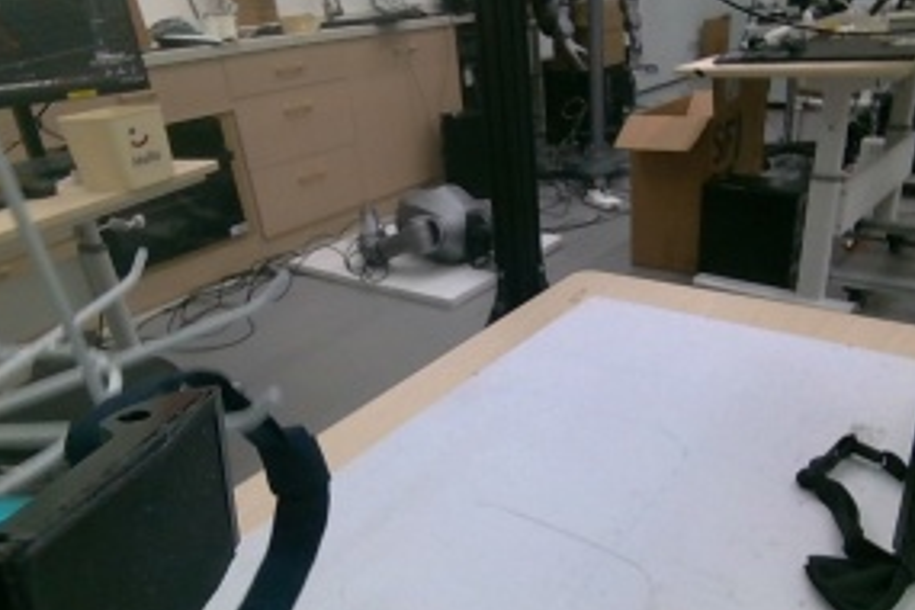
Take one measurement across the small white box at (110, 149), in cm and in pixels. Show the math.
True size: about 17.9 cm
Endpoints: (74, 158), (165, 136)
Size in pixels = sqrt((165 - 74)^2 + (158 - 136)^2) = 94 px
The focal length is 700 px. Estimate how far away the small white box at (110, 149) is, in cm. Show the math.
Distance = focal length * true size / size in pixels = 700 * 17.9 / 94 = 133.3 cm
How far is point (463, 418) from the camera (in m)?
0.545
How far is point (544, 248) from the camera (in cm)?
281.3
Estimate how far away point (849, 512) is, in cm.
39.7
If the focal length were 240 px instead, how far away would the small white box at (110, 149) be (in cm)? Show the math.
Distance = focal length * true size / size in pixels = 240 * 17.9 / 94 = 45.7 cm
